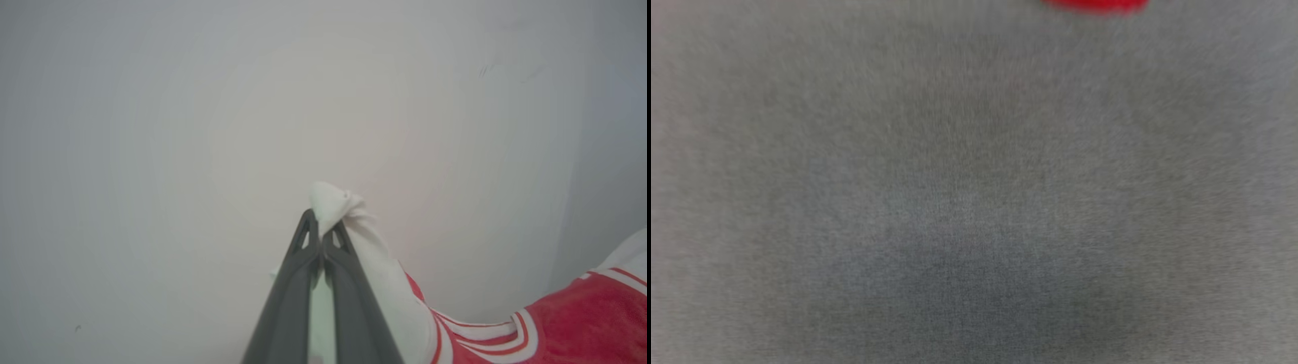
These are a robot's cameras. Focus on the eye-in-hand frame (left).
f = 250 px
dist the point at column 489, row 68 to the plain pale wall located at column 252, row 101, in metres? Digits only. 0.321
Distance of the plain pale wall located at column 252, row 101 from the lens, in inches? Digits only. 10.2
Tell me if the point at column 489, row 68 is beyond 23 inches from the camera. no
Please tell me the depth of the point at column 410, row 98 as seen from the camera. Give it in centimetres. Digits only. 30.4
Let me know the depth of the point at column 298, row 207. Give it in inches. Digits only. 11.1
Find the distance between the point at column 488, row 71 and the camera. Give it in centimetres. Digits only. 33.1
